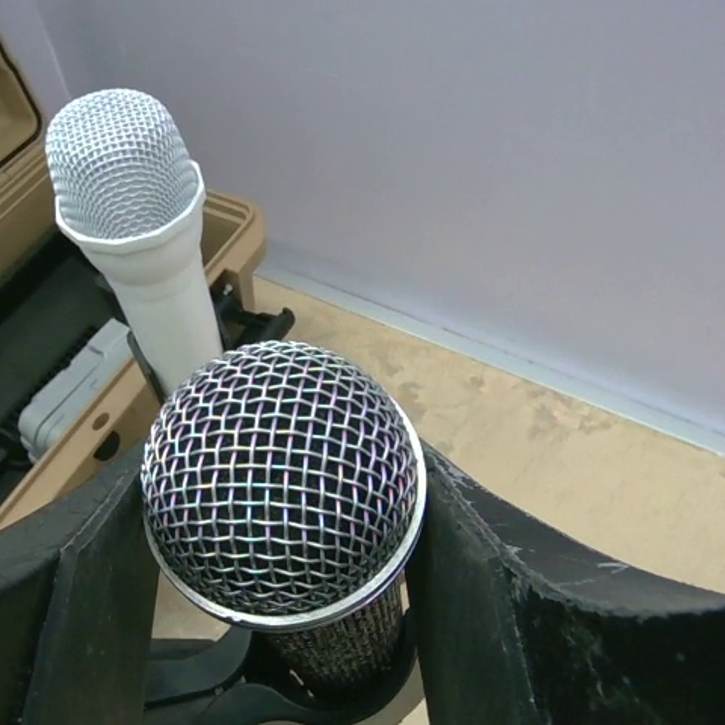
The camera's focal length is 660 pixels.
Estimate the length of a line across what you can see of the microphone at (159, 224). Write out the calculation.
Physical size ≈ 4.2 cm
Endpoints: (91, 261), (202, 201)
Apparent size = √((202 - 91)² + (261 - 201)²) = 126 px
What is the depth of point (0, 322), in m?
0.60
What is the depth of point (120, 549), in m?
0.10
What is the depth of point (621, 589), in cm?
6.6
